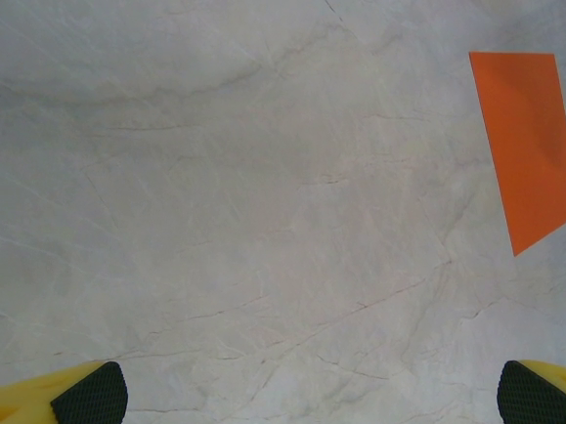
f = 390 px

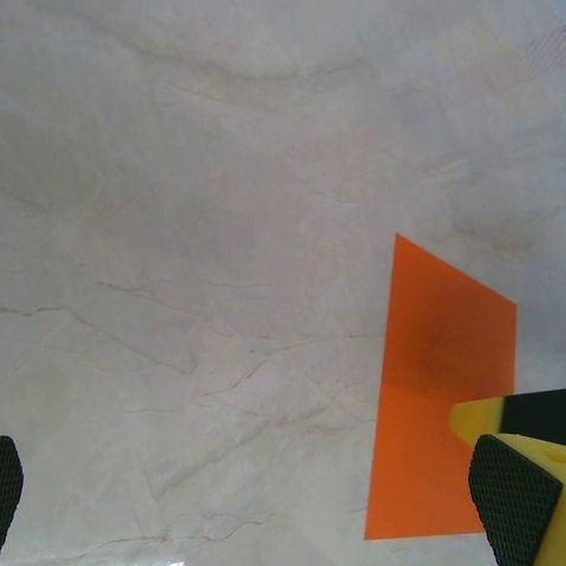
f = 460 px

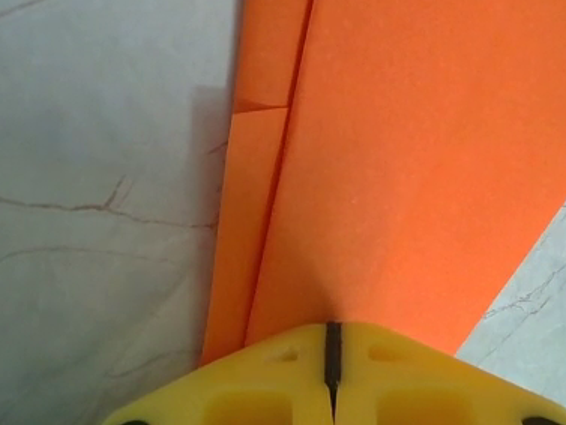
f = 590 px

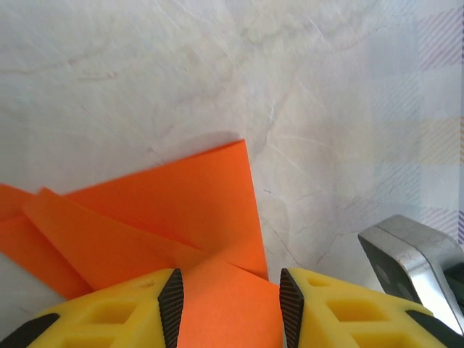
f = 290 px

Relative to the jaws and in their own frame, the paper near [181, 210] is 0.02 metres left, 0.02 metres up and 0.01 metres forward.
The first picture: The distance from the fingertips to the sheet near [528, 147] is 0.40 metres.
